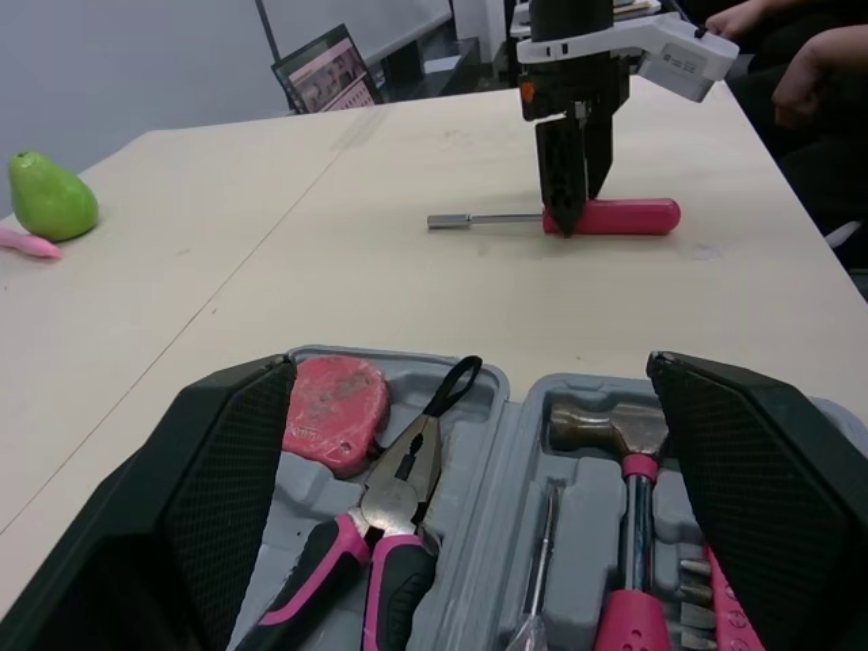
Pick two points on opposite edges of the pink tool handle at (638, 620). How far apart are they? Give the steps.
Real size ≈ 1.8 cm
Edges: (602, 620), (665, 620)
Apparent size = 665 - 602 = 63 px
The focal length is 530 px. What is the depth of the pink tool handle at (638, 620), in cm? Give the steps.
Depth = focal length * real size / apparent size = 530 * 1.8 / 63 = 15.1 cm
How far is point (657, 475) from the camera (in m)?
0.194
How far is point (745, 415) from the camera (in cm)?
7.1
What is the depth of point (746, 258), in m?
0.292
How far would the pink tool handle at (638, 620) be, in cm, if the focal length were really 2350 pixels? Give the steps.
Depth = focal length * real size / apparent size = 2350 * 1.8 / 63 = 67.1 cm
